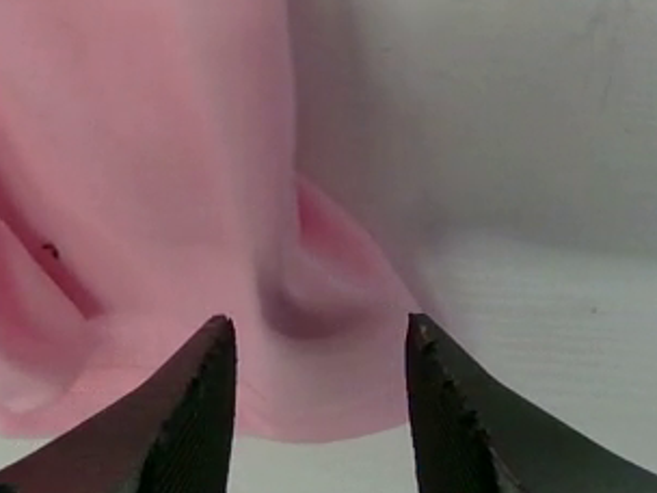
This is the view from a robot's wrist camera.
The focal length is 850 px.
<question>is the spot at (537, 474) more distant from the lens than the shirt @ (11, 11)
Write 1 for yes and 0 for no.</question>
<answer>0</answer>
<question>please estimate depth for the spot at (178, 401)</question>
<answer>It's roughly 107mm from the lens.</answer>
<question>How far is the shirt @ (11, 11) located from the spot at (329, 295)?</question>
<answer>82mm or so.</answer>
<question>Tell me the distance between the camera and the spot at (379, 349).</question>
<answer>About 184mm.</answer>
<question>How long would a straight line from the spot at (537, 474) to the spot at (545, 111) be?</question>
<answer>It's about 81mm.</answer>
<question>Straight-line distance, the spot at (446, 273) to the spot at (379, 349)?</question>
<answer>The distance is about 23mm.</answer>
